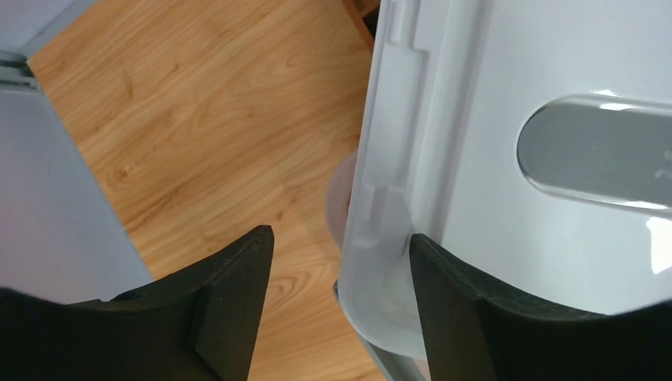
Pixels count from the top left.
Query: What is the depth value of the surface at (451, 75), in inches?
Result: roughly 5.2 in
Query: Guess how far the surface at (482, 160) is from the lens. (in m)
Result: roughly 0.132 m
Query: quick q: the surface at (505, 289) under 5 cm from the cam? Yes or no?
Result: no
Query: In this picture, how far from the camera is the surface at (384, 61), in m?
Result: roughly 0.130 m
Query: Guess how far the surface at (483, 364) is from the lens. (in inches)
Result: roughly 2.8 in
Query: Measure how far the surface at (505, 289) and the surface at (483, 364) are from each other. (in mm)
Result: roughly 22 mm
